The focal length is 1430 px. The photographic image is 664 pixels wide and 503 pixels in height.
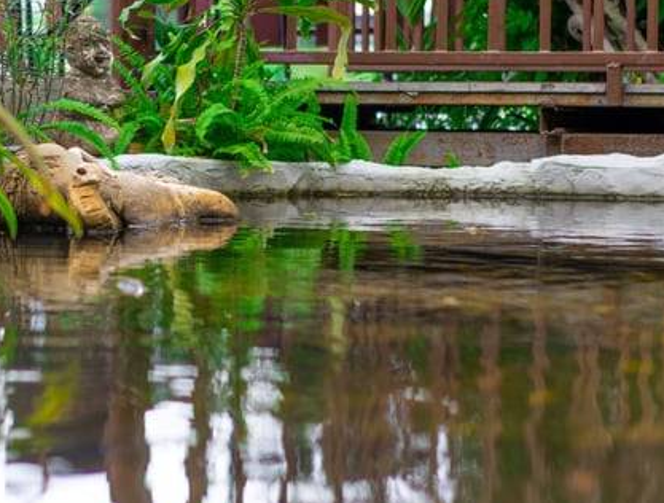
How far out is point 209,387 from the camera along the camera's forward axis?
6.76 feet

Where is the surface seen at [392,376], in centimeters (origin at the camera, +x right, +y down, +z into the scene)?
(9, 19, 217)

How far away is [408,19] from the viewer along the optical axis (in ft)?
27.8

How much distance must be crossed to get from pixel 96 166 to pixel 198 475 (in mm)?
3662

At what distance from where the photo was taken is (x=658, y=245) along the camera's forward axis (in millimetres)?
4406

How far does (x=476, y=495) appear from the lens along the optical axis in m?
1.49

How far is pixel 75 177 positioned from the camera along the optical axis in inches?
196

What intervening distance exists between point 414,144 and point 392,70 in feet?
2.28

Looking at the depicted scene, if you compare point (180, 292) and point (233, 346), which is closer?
point (233, 346)

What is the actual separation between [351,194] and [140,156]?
1167 mm

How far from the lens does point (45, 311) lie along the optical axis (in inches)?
110

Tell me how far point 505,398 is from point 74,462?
0.66 m

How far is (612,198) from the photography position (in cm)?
708

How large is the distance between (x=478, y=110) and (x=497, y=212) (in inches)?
162

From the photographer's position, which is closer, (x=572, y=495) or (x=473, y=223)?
(x=572, y=495)

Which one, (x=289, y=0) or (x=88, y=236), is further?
(x=289, y=0)

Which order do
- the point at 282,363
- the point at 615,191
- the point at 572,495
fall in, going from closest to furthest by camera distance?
the point at 572,495 < the point at 282,363 < the point at 615,191

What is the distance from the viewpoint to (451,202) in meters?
6.82

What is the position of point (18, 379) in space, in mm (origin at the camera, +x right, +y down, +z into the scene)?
(-462, 189, 2088)

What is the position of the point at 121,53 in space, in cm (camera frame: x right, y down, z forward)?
(-110, -104, 741)

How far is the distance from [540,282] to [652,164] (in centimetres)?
391

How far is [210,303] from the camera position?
2959 mm

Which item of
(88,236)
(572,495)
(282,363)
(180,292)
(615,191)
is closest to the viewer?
(572,495)
